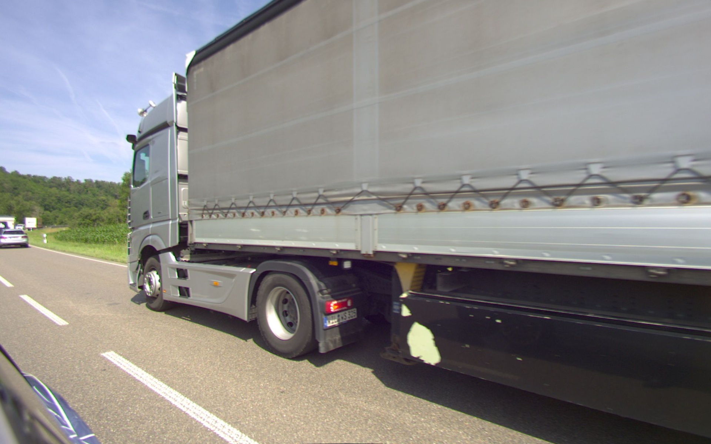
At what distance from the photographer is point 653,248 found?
6.71ft

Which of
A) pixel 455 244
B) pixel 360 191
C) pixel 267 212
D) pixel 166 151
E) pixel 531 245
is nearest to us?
pixel 531 245

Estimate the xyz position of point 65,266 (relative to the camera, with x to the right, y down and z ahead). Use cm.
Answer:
(-1163, 180, 1511)

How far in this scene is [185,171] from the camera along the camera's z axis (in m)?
5.62

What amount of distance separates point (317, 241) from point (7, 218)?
316 feet

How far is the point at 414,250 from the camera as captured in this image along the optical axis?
311 centimetres

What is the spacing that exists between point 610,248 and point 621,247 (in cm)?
5

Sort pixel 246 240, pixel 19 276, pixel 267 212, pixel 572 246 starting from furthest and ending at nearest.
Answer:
pixel 19 276 → pixel 267 212 → pixel 246 240 → pixel 572 246

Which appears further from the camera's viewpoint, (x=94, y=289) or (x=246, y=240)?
(x=94, y=289)

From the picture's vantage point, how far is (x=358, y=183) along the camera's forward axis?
3363 mm

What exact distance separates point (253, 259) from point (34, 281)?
30.6ft

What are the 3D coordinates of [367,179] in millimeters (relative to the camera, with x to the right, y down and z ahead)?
(160, -357, 3281)

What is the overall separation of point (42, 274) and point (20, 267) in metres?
3.89

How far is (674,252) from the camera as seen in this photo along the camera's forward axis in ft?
6.48

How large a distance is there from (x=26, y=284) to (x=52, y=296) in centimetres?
280

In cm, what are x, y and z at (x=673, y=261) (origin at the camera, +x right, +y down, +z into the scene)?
(181, 22, 206)

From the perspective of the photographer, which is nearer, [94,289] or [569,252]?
[569,252]

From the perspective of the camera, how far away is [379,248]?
3.31 meters

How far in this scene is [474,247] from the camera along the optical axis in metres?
2.62

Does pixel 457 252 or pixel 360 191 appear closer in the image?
pixel 457 252

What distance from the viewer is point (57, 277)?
37.5 feet

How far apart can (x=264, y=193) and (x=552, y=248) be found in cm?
425

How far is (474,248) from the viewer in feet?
8.57
